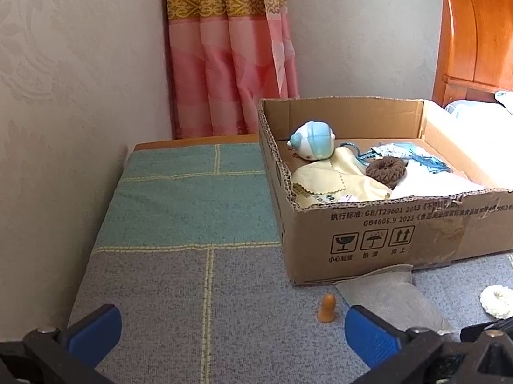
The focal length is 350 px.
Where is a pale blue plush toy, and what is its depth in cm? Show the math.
Location: (313, 141)
Edges: (299, 127), (329, 157)
Size in pixels = √((329 - 299)² + (157 - 127)²) = 42 px
Real size ≈ 4.8 cm
Depth = focal length · real size / size in pixels = 350 · 4.8 / 42 = 40.0 cm
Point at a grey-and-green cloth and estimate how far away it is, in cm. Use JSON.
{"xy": [186, 254], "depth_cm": 30.9}
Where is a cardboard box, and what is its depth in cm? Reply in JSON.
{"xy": [336, 242], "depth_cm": 24.3}
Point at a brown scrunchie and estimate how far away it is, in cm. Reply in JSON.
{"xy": [388, 170], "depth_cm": 32.8}
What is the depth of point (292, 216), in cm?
22.8
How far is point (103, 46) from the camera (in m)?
0.374
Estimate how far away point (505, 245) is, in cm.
26.7
